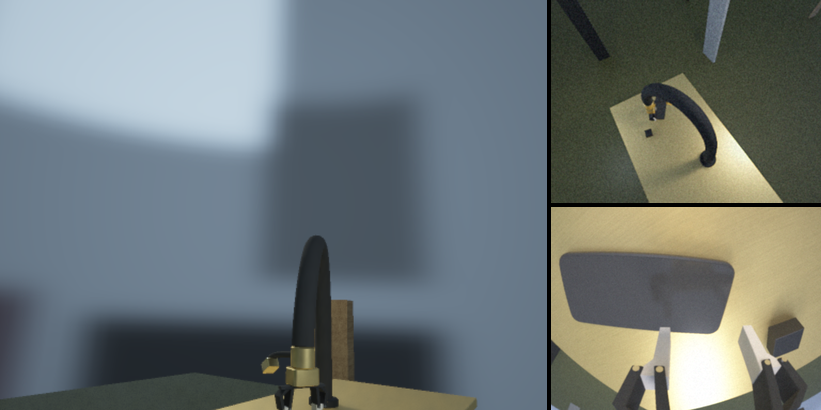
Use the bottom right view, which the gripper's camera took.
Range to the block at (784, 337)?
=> 15.9 centimeters.
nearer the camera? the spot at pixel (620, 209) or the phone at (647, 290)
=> The spot at pixel (620, 209).
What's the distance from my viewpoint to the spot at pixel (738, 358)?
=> 20.7 centimeters.
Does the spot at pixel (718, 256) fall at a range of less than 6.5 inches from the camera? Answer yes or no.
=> Yes.
